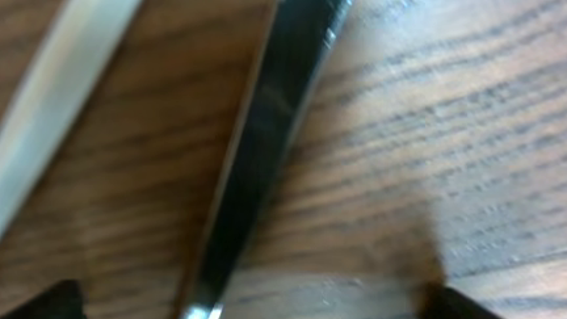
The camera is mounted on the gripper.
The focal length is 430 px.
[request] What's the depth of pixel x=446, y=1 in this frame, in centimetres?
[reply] 8 cm
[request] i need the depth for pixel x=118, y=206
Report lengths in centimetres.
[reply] 9 cm
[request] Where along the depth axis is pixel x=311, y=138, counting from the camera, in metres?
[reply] 0.09 m
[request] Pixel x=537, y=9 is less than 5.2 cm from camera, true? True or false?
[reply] False
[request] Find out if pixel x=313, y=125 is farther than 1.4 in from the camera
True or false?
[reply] True
